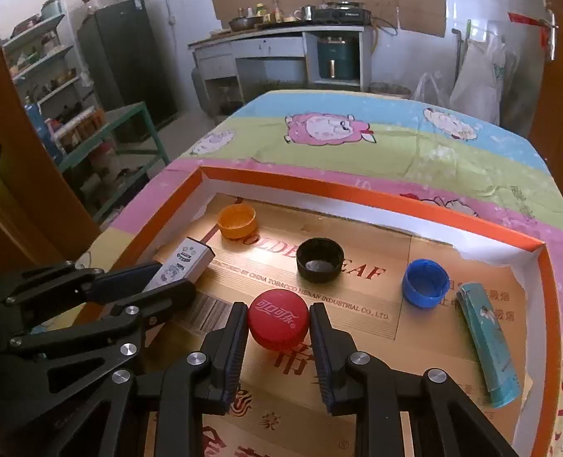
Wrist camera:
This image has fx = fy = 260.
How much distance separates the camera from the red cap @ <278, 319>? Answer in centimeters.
10.9 cm

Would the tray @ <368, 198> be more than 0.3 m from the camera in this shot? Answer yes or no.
No

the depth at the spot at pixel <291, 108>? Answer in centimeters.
37.9 cm

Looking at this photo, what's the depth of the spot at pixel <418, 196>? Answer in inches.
8.0 in

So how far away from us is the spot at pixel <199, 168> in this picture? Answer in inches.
8.6 in

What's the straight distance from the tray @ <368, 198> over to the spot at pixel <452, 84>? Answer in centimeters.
181.4 cm

